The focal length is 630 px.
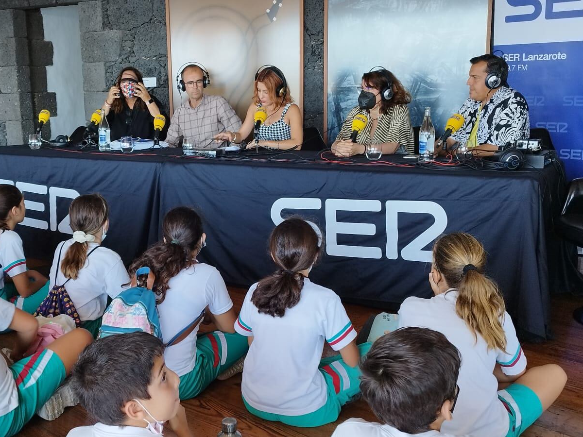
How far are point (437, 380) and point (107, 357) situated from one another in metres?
0.63

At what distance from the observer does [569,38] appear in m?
4.11

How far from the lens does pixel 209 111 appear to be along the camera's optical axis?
4.35 metres

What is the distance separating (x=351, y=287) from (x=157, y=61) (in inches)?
126

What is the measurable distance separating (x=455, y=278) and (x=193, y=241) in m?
0.85

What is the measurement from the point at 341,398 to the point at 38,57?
549 centimetres

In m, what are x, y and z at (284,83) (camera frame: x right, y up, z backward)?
(-0.05, 0.86, -4.01)

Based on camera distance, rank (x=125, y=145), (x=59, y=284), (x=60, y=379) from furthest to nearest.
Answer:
(x=125, y=145), (x=59, y=284), (x=60, y=379)

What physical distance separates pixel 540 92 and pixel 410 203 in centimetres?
198

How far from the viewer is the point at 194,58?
5166mm

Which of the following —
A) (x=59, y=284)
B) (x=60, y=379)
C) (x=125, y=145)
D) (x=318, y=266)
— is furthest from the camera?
(x=125, y=145)

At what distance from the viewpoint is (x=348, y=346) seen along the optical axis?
6.23ft

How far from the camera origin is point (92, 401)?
119cm

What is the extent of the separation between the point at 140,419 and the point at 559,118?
12.4ft

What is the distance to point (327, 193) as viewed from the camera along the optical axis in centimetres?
293

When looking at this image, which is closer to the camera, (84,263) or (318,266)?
(84,263)

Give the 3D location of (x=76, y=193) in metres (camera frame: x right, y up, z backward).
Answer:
(-1.27, 0.15, -3.61)

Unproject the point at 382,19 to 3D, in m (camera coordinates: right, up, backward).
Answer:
(0.63, 1.39, -4.50)

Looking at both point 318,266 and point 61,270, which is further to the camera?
point 318,266

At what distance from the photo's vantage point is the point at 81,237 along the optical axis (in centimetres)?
232

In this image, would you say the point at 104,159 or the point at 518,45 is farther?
the point at 518,45

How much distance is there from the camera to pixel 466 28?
430 centimetres

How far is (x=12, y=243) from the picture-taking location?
8.85ft
